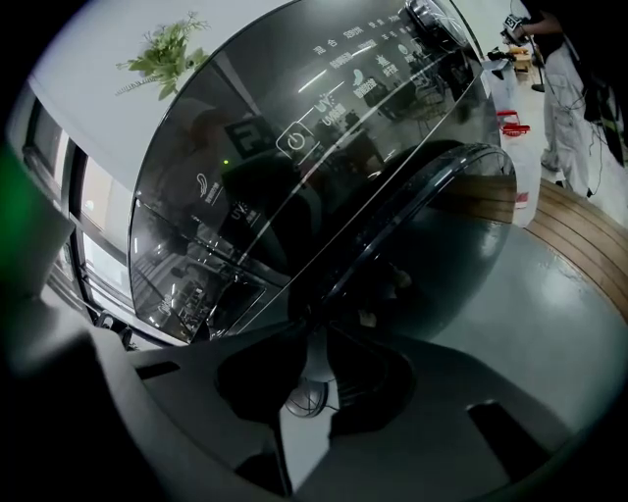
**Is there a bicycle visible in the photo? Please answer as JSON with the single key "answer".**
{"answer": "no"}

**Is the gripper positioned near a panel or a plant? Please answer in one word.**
Panel

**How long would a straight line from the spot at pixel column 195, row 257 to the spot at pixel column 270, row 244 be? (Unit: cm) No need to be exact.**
Taking depth into account, the spot at pixel column 195, row 257 and the spot at pixel column 270, row 244 are 6cm apart.

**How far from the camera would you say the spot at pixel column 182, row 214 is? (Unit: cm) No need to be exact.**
From the lens, the spot at pixel column 182, row 214 is about 7cm away.

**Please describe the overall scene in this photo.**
A wide-angle view from a gripper shows a dark, glossy appliance with illuminated symbols directly in front of it, standing on a grey surface. Green foliage is visible against a pale wall at the upper left, with window frames below it. At the upper right, a person in light trousers stands in the background beyond a brown, slatted curved surface.

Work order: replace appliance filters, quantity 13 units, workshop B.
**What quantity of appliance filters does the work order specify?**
The work order specifies 13 units.

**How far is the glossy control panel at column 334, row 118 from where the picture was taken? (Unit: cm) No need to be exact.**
From where the picture was taken, the glossy control panel at column 334, row 118 is about 6cm away.

